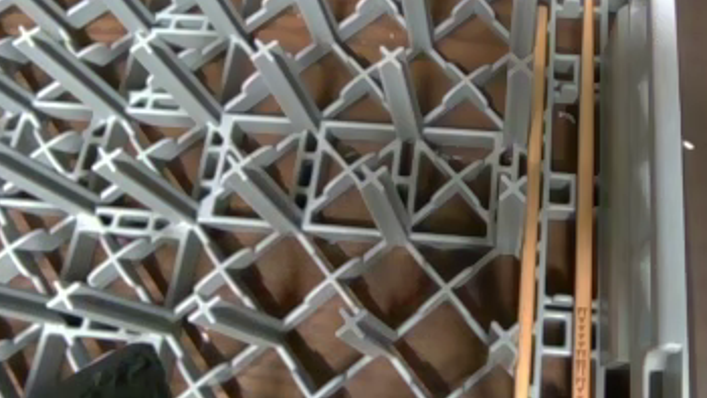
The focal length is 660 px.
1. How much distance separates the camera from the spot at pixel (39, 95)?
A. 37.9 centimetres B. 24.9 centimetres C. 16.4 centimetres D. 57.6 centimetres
A
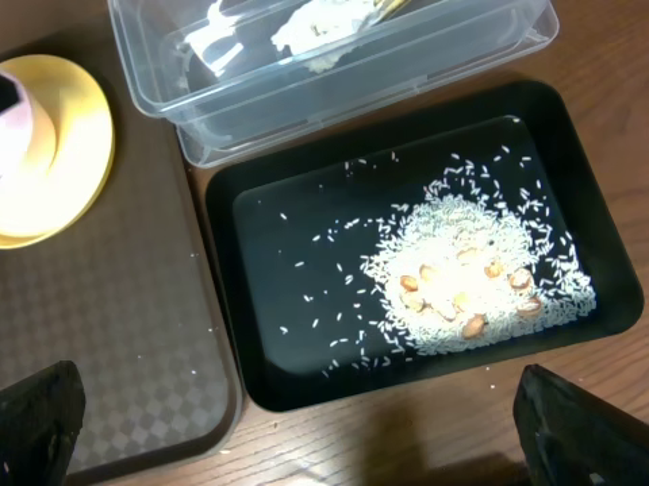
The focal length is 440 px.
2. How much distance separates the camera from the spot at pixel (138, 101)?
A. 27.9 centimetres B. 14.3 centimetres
A
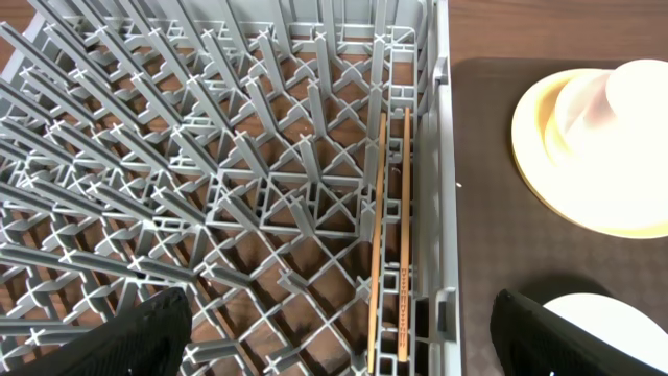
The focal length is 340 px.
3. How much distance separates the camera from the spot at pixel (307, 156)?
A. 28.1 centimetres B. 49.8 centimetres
A
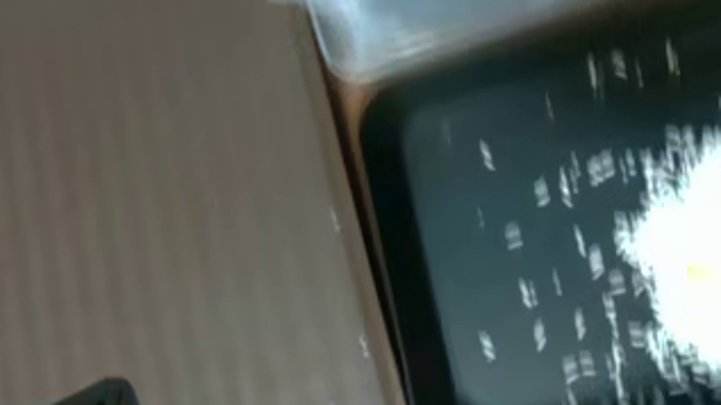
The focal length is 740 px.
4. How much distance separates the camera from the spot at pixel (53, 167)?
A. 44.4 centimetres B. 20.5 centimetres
A
